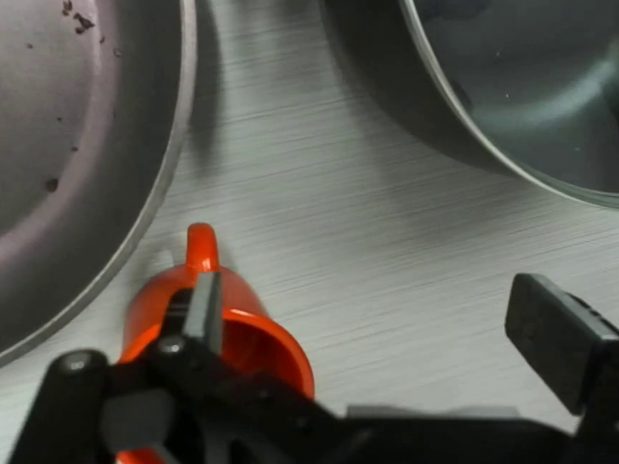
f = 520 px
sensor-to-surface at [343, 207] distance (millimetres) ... 302
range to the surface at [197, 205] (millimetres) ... 279
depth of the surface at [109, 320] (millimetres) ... 282
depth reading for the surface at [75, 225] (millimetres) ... 246
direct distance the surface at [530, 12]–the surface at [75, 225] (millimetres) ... 267
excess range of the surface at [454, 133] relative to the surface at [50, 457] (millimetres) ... 124
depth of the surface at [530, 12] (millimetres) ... 300
